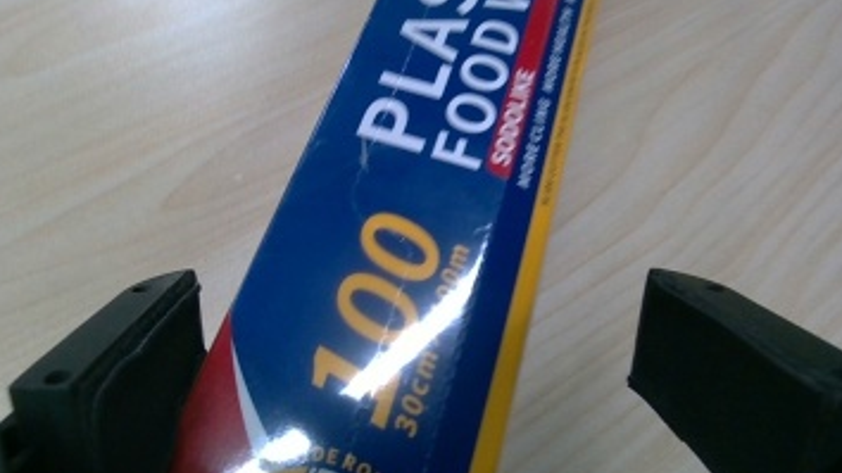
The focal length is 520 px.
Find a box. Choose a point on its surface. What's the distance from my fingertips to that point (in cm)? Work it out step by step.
Where the fingertips would meet: at (412, 296), depth ≈ 11.4 cm
Box: at (400, 272), depth ≈ 8.9 cm
Forward = object depth - fingertip depth = 8.9 - 11.4 = -2.5 cm
Right of the fingertips ≈ -0.4 cm
Down from the fingertips ≈ -0.6 cm
Straight-line distance = sqrt(forward^2 + right^2 + down^2) = sqrt((-2.5)^2 + (-0.4)^2 + (-0.6)^2) = 2.6 cm
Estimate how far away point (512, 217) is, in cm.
9.4
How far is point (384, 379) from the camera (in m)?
0.083
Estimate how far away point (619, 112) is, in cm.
18.1
